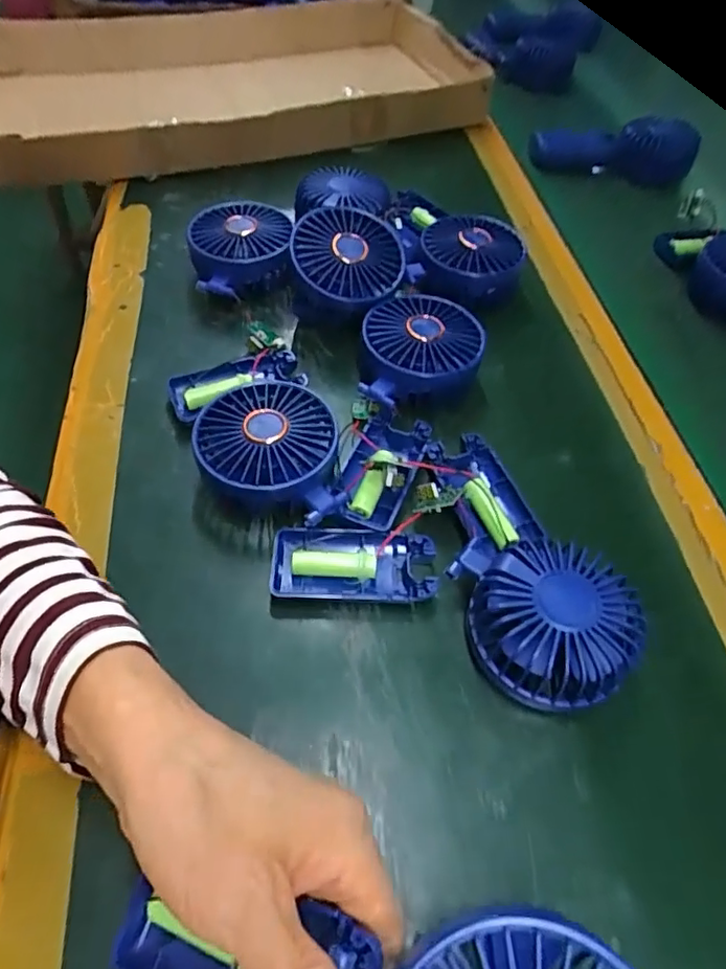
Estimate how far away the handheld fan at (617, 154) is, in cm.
67.9
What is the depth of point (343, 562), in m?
0.34
